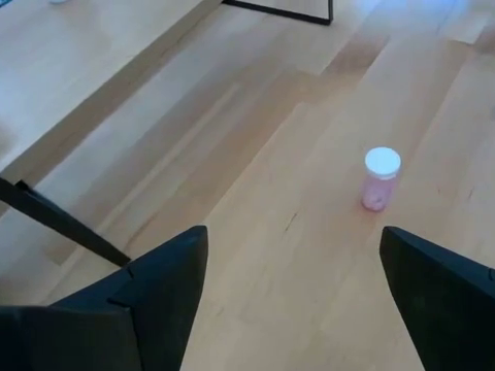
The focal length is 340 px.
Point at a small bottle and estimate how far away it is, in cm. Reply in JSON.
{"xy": [382, 159], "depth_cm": 25.6}
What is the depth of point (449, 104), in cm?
35.4
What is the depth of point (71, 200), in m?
0.364
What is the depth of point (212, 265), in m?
0.296
